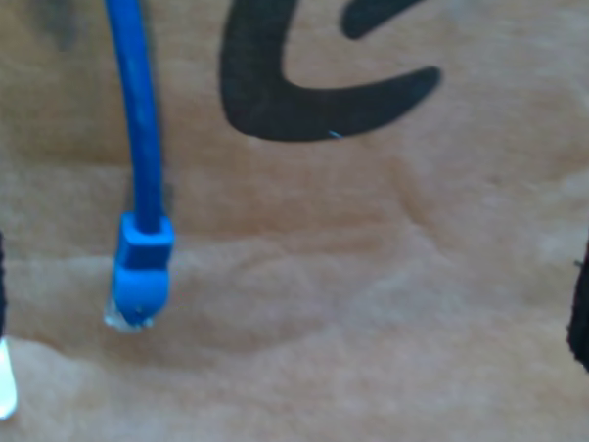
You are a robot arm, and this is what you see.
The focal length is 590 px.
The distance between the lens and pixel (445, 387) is 20.3cm.
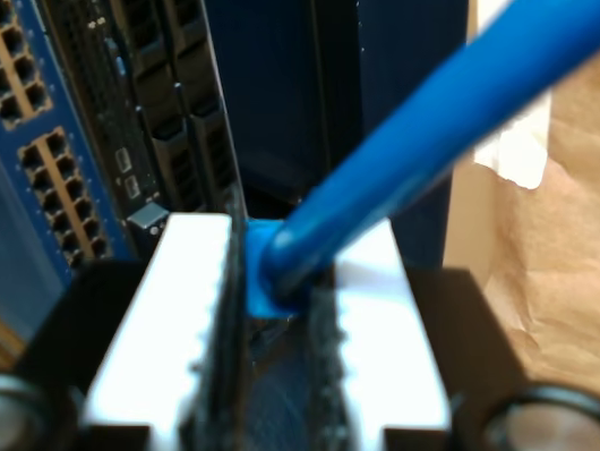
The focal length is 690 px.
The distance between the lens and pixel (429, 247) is 56.8cm.
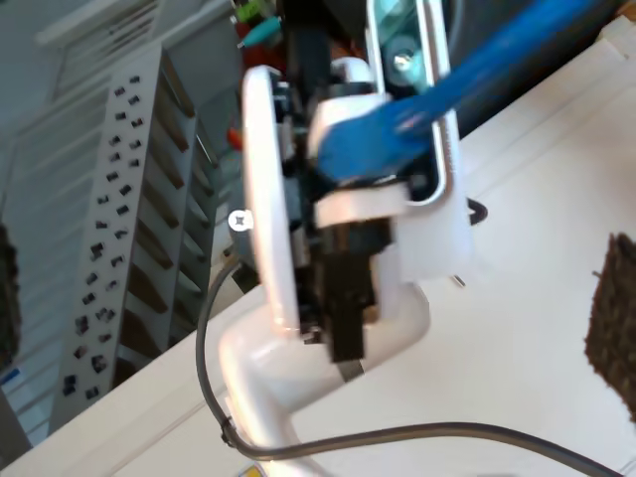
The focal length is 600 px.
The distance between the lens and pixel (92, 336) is 289.5cm.
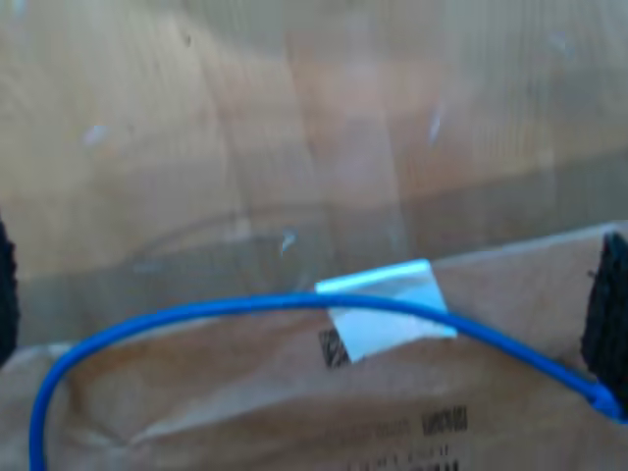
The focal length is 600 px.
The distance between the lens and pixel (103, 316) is 35.9cm.
